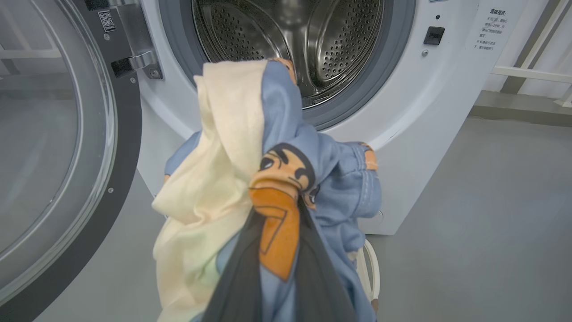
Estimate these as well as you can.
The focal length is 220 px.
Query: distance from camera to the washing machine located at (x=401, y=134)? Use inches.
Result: 14.0 inches
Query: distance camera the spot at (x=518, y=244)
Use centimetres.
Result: 54.3 centimetres
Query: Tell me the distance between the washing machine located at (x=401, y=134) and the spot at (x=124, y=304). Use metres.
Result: 0.604 metres
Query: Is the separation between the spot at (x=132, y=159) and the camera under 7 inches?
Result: Nope
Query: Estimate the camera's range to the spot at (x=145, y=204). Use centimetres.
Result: 61.5 centimetres
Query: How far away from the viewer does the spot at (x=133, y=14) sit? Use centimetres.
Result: 26.4 centimetres
